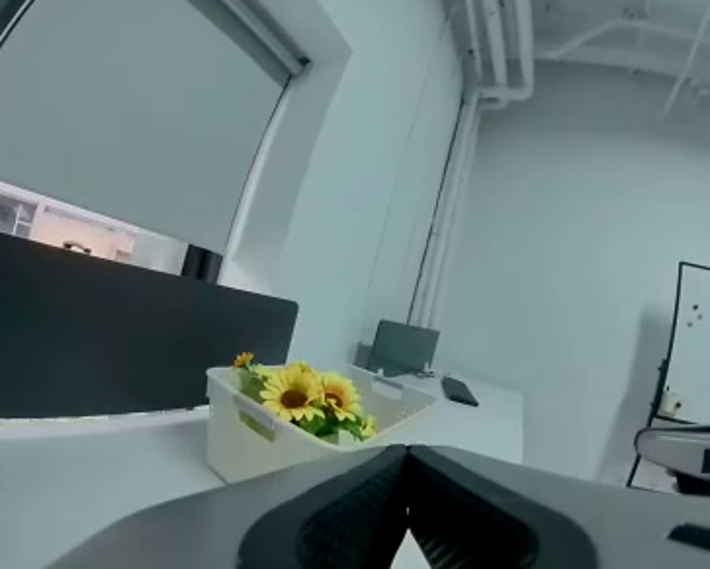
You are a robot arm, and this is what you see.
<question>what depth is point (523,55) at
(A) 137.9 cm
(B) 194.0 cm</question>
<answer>A</answer>
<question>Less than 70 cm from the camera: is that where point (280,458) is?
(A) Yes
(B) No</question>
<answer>A</answer>
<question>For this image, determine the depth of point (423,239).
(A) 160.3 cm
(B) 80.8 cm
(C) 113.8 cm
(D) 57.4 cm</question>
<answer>A</answer>
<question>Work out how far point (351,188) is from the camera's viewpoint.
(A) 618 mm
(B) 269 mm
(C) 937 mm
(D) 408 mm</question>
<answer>C</answer>
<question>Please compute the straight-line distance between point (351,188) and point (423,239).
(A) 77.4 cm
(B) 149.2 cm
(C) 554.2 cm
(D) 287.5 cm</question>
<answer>A</answer>
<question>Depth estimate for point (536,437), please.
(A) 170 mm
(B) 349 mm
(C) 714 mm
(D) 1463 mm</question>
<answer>D</answer>
